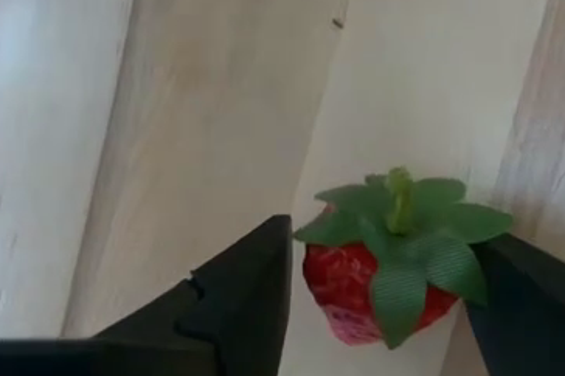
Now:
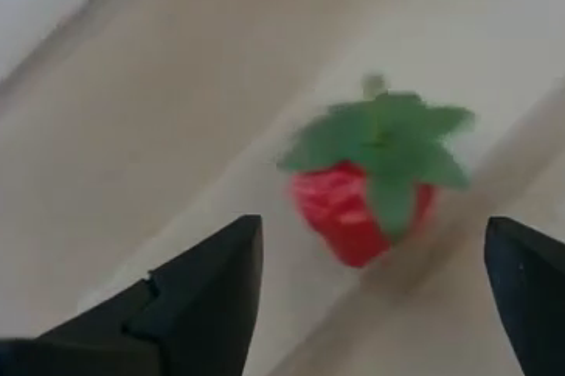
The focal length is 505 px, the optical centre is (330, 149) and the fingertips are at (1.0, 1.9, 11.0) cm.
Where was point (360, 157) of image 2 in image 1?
[375, 241]
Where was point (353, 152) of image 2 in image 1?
[368, 235]
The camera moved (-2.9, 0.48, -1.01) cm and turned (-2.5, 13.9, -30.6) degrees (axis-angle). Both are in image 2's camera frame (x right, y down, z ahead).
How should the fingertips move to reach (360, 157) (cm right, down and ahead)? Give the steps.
In image 1: (375, 241)
Lens distortion: small
Corrected for the turn = (375, 241) rotated by (2.5, -13.9, 30.6) degrees = (209, 199)
Shift in x = 209 - 360 = -151 px
Pixels from centre = 209 - 330 = -121 px
Depth = (focal length · move right - pixels from centre · move ahead) / shift = (505 · (-2.9) - (-121) · (-1.01)) / (-151) = (-1464.5 - 122.21) / (-151) = -1586.71 / (-151) = 10.5 cm
Right of the camera = (x - centre x) · depth / focal length = (360 - 330) · 10.5 / 505 = 0.6 cm
Down from the camera = (y - centre y) · depth / focal length = (157 - 149) · 10.5 / 505 = 0.2 cm
From the fingertips = (right, down, depth) - fingertips = (0.6, 0.2, 10.5) - (1.0, 1.9, 11.0) = (-0.4, -1.7, -0.5) cm
Is that point where the fingertips would close? maybe
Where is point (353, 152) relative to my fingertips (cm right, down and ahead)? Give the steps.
In image 1: (368, 235)
Lens distortion: small
Corrected for the turn = (368, 235) rotated by (2.5, -13.9, 30.6) degrees = (206, 190)
Shift in x = 206 - 353 = -147 px
Pixels from centre = 206 - 330 = -124 px
Depth = (focal length · move right - pixels from centre · move ahead) / shift = (505 · (-2.9) - (-124) · (-1.01)) / (-147) = (-1464.5 - 125.24) / (-147) = -1589.74 / (-147) = 10.8 cm
Right of the camera = (x - centre x) · depth / focal length = (353 - 330) · 10.8 / 505 = 0.5 cm
Down from the camera = (y - centre y) · depth / focal length = (152 - 149) · 10.8 / 505 = 0.1 cm
From the fingertips = (right, down, depth) - fingertips = (0.5, 0.1, 10.8) - (1.0, 1.9, 11.0) = (-0.5, -1.8, -0.2) cm
Is that point where the fingertips would close? no
